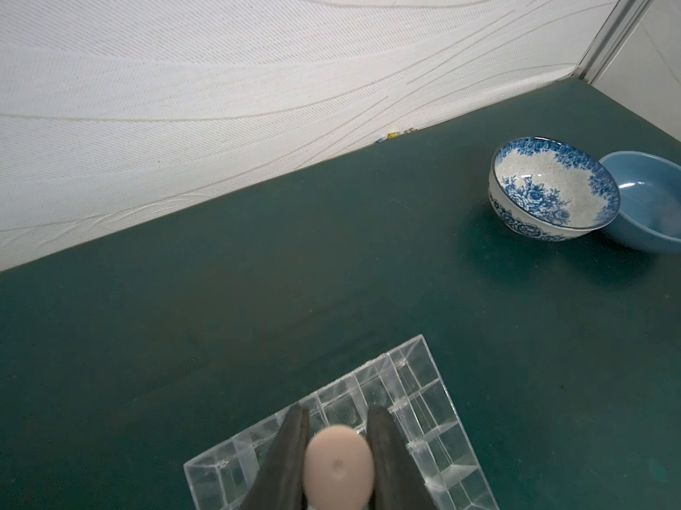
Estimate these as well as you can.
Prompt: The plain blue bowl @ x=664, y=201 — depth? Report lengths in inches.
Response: 12 in

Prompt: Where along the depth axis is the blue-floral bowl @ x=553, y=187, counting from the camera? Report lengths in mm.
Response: 302 mm

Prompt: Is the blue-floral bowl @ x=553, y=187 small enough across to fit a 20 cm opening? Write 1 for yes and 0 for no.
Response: 1

